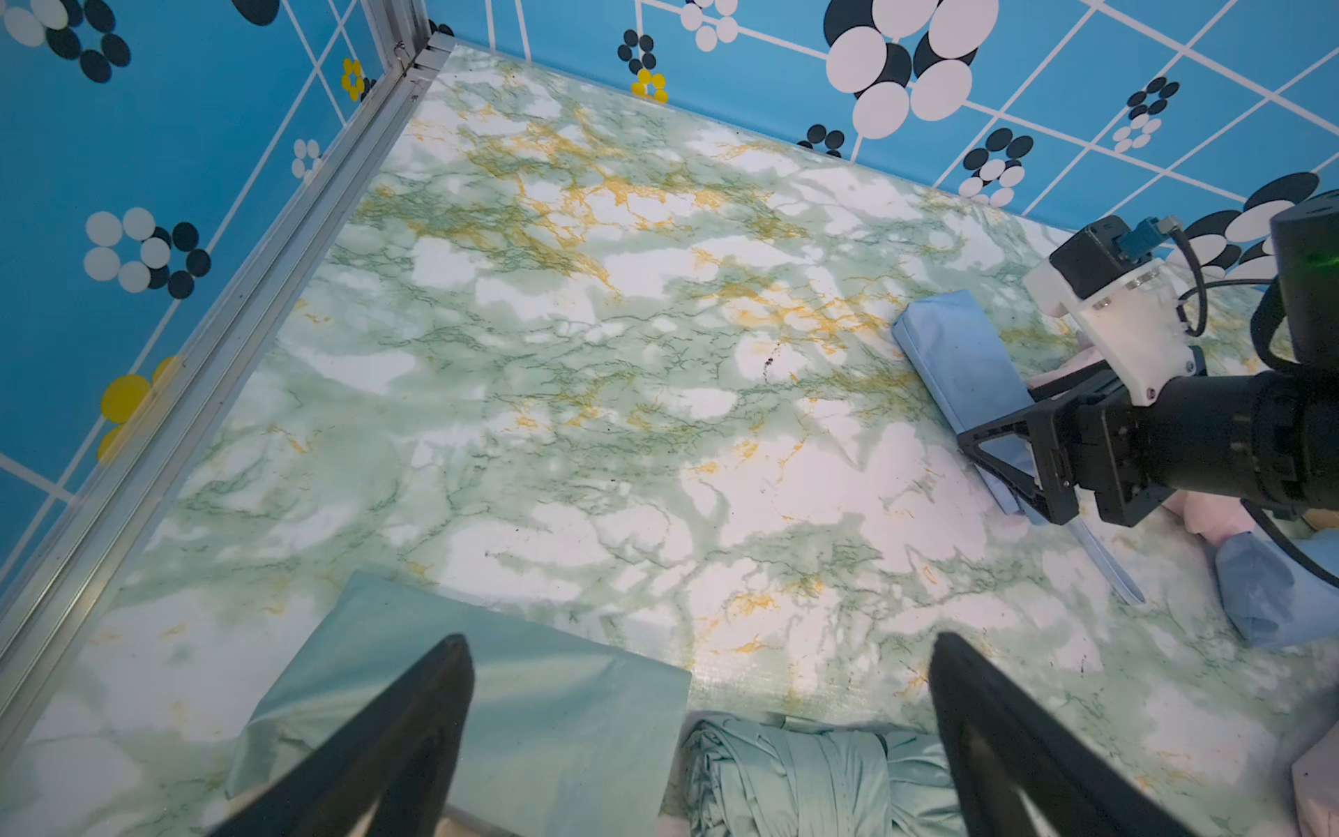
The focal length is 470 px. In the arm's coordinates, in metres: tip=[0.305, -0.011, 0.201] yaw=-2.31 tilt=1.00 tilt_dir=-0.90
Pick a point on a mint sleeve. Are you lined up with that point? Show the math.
Mint sleeve: pixel (572, 719)
Spot straight below the gripper: (614, 668)
Offset right in the image ≈ -0.018 m
Offset up in the image ≈ -0.019 m
Image right, in the arm's axes = (cos(yaw), sin(yaw)) = (cos(-2.31), sin(-2.31)) = (-0.674, -0.739)
Image up, in the arm's axes = (-sin(yaw), cos(yaw)) = (0.739, -0.674)
Move = offset right × image right + offset up × image up = -0.018 × (-0.674, -0.739) + (-0.019) × (0.739, -0.674) = (-0.002, 0.026) m
New position = tip + move = (0.305, -0.011) + (-0.002, 0.026) = (0.303, 0.015) m
Length of the move = √((-0.002)² + 0.026²) = 0.026 m
Lined up (within 0.02 m)? 0.026 ≥ 0.02, so no
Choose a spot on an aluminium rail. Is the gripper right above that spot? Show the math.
Aluminium rail: pixel (182, 377)
Spot straight below the gripper: (614, 668)
Offset right in the image ≈ -0.289 m
Offset up in the image ≈ 0.158 m
Image right, in the arm's axes = (cos(yaw), sin(yaw)) = (cos(-2.31), sin(-2.31)) = (-0.674, -0.739)
Image up, in the arm's axes = (-sin(yaw), cos(yaw)) = (0.739, -0.674)
Move = offset right × image right + offset up × image up = -0.289 × (-0.674, -0.739) + 0.158 × (0.739, -0.674) = (0.312, 0.107) m
New position = tip + move = (0.305, -0.011) + (0.312, 0.107) = (0.617, 0.096) m
Length of the move = √(0.312² + 0.107²) = 0.330 m
Lined up (within 0.02 m)? 0.330 ≥ 0.02, so no
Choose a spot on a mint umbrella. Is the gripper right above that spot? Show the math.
Mint umbrella: pixel (790, 784)
Spot straight below the gripper: (614, 668)
Offset right in the image ≈ 0.085 m
Offset up in the image ≈ -0.044 m
Image right, in the arm's axes = (cos(yaw), sin(yaw)) = (cos(-2.31), sin(-2.31)) = (-0.674, -0.739)
Image up, in the arm's axes = (-sin(yaw), cos(yaw)) = (0.739, -0.674)
Move = offset right × image right + offset up × image up = 0.085 × (-0.674, -0.739) + (-0.044) × (0.739, -0.674) = (-0.090, -0.033) m
New position = tip + move = (0.305, -0.011) + (-0.090, -0.033) = (0.215, -0.044) m
Length of the move = √((-0.090)² + (-0.033)²) = 0.096 m
Lined up (within 0.02 m)? 0.096 ≥ 0.02, so no
